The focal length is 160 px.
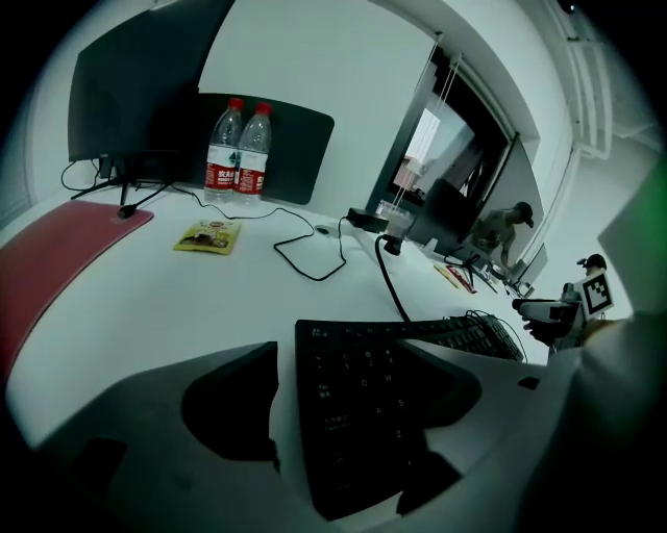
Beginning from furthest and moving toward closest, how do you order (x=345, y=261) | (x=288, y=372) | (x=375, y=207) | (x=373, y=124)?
(x=375, y=207) > (x=373, y=124) > (x=345, y=261) > (x=288, y=372)

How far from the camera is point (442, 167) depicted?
0.770 m

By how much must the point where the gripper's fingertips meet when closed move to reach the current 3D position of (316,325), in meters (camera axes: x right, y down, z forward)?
(-0.023, -0.008, 0.006)

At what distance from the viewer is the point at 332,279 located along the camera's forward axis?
216 mm

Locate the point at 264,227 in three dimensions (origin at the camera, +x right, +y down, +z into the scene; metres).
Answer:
(-0.131, -0.070, 0.267)

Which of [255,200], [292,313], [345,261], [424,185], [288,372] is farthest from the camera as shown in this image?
[424,185]

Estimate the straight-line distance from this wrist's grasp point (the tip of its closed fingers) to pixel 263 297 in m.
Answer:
0.095

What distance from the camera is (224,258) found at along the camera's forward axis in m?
0.172

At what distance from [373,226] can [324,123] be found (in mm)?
272

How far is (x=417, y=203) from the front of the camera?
82.7 centimetres

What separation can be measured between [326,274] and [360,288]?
0.052m

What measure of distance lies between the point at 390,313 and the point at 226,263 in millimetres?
216

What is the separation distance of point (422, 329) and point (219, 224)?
324mm

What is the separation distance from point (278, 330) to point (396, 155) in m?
0.798

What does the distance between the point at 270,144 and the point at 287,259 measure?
0.867ft

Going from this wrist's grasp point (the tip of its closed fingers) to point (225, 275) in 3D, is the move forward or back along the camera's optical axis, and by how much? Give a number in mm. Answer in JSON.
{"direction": "forward", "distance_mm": 43}

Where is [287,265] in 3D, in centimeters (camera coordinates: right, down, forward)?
(-6.6, 0.0, 20.5)

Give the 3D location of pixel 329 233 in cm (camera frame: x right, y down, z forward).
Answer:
(-1.4, -7.1, 34.3)

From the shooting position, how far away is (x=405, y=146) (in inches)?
22.89

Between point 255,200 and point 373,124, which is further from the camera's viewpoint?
point 373,124

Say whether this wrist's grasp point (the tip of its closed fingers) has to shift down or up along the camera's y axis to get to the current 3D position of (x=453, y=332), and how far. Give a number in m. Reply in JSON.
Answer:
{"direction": "down", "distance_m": 0.030}

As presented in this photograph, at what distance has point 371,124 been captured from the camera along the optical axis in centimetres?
45.7

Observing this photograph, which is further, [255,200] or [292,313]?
[255,200]

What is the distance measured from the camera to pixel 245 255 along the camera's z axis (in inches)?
7.51

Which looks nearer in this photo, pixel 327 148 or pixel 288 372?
pixel 288 372

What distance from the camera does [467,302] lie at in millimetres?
322

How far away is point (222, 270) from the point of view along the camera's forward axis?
157 mm
